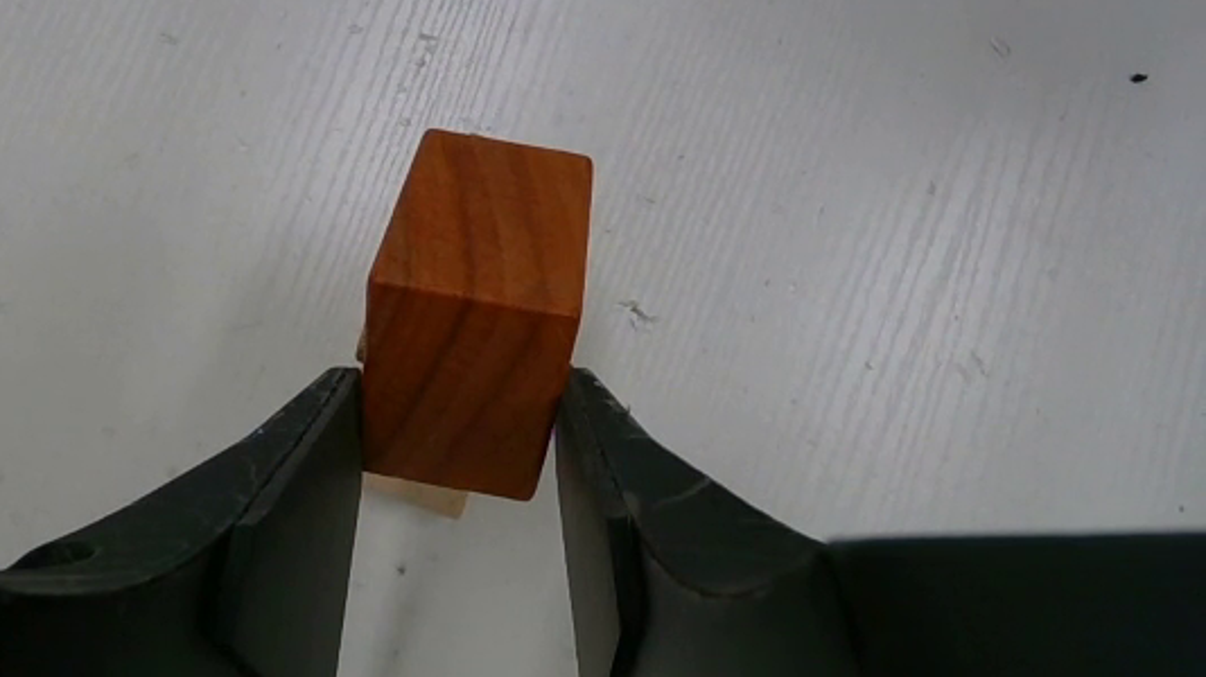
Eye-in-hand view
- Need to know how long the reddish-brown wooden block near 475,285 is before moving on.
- around 5.7 cm
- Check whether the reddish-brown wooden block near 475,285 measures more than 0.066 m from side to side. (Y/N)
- N
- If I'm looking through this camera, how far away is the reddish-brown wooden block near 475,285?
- Looks like 12.6 cm.
